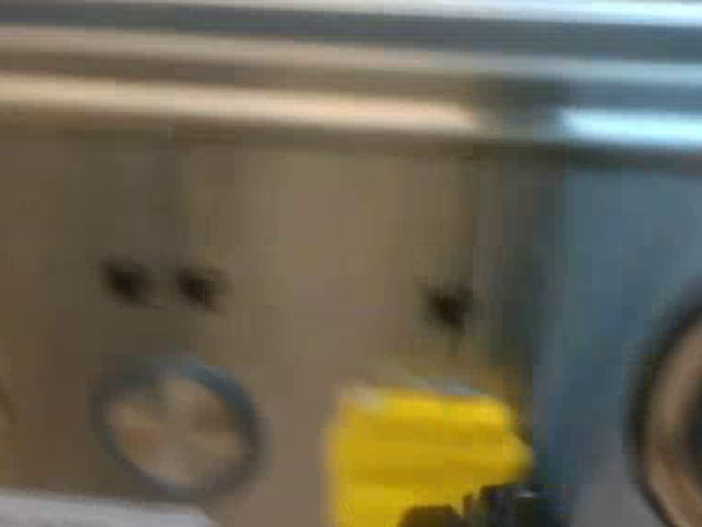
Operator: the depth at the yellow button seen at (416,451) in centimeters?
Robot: 11.9
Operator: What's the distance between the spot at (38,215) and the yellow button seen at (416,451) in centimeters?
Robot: 4.6
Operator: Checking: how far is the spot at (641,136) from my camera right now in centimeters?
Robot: 10.2
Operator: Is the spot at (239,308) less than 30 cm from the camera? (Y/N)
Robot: Y
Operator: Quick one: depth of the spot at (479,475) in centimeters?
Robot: 11.9
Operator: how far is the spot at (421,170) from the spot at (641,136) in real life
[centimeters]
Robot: 2.1
